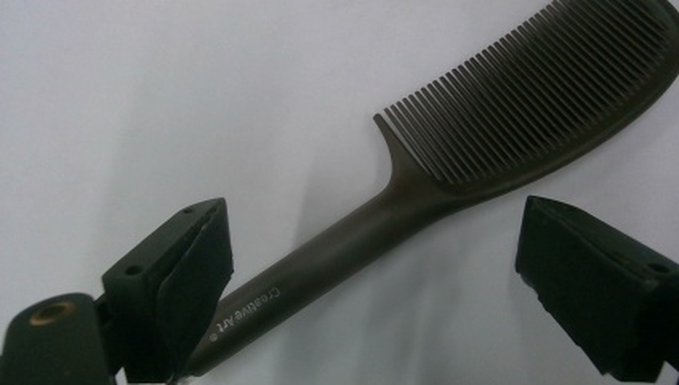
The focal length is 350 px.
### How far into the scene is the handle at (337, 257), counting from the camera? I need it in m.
0.120 metres

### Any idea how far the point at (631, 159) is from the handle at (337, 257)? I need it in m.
0.111 metres

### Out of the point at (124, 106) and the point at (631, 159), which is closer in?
The point at (631, 159)

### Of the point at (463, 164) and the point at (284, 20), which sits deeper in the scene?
The point at (284, 20)

